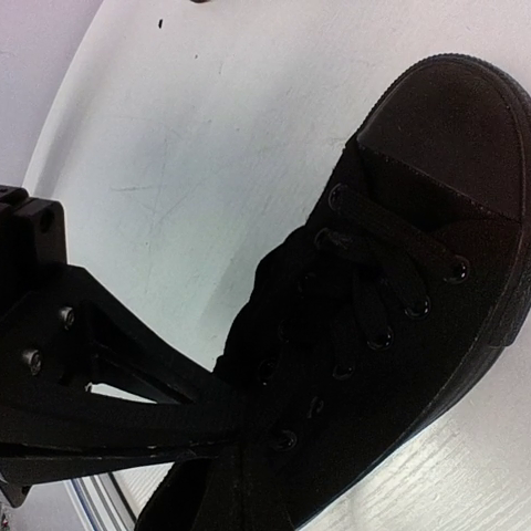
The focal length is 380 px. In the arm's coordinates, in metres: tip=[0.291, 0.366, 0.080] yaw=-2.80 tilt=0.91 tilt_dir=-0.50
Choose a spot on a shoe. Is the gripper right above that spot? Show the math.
Shoe: pixel (388, 303)
Spot straight below the gripper: (324, 426)
Gap right in the image ≈ 0.024 m
Gap up in the image ≈ 0.041 m
Image right, in the arm's axes = (cos(yaw), sin(yaw)) = (cos(-2.80), sin(-2.80)) = (-0.942, -0.335)
Image up, in the arm's axes = (-sin(yaw), cos(yaw)) = (0.335, -0.942)
Move = gap right × image right + gap up × image up = 0.024 × (-0.942, -0.335) + 0.041 × (0.335, -0.942) = (-0.009, -0.047) m
New position = tip + move = (0.291, 0.366) + (-0.009, -0.047) = (0.282, 0.319) m
Distance to move = √((-0.009)² + (-0.047)²) = 0.048 m
Lined up (within 0.02 m)? 0.048 ≥ 0.02, so no
